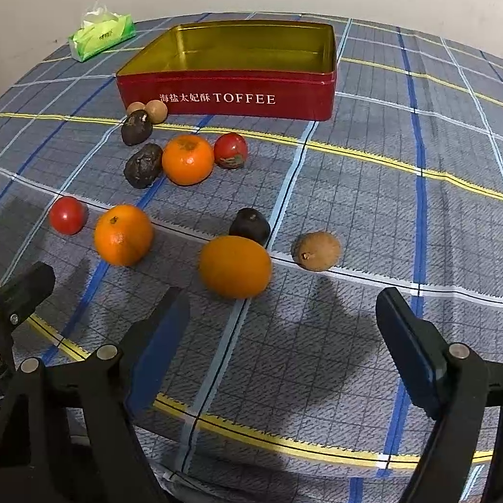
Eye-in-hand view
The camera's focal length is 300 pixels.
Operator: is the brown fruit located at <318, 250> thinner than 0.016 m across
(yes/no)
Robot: no
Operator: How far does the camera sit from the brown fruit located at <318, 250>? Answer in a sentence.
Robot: The z-distance from the camera to the brown fruit located at <318, 250> is 17.0 cm.
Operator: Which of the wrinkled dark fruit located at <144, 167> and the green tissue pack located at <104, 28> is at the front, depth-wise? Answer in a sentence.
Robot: Of the wrinkled dark fruit located at <144, 167> and the green tissue pack located at <104, 28>, the one in front from the camera's view is the wrinkled dark fruit.
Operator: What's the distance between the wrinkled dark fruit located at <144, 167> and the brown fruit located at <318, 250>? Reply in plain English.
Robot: Straight-line distance, the wrinkled dark fruit located at <144, 167> to the brown fruit located at <318, 250>: 14.2 cm.
